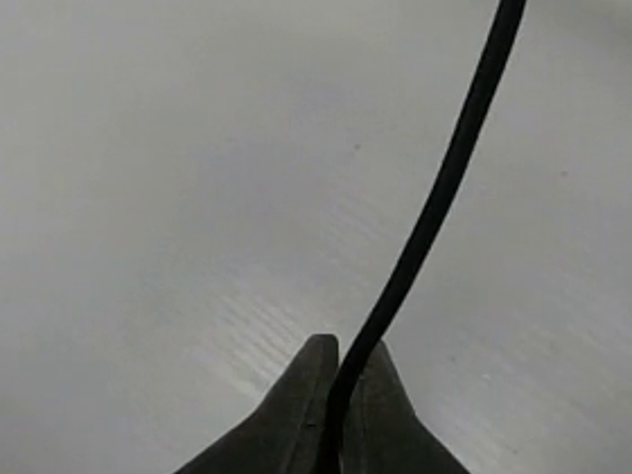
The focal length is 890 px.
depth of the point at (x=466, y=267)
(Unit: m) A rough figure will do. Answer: ~0.26 m
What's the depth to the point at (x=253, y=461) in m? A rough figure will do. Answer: ~0.09 m
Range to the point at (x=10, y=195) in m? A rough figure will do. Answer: ~0.33 m
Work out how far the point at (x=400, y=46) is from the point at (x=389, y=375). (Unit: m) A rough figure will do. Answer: ~0.20 m
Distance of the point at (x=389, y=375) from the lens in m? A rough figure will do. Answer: ~0.12 m
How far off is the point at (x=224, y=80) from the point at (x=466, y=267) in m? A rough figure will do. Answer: ~0.12 m
